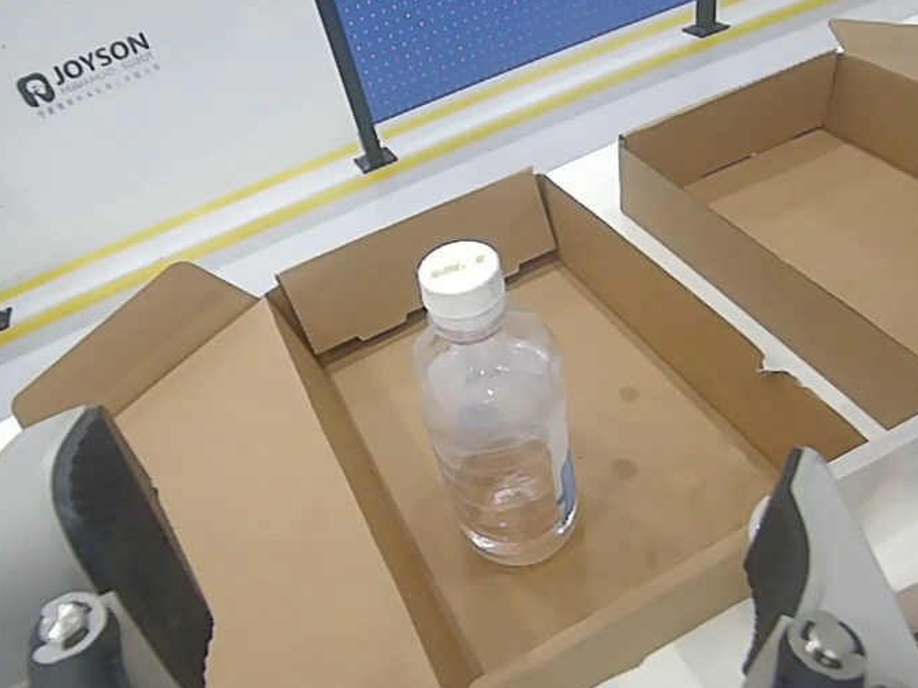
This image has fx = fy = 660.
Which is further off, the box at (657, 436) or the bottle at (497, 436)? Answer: the box
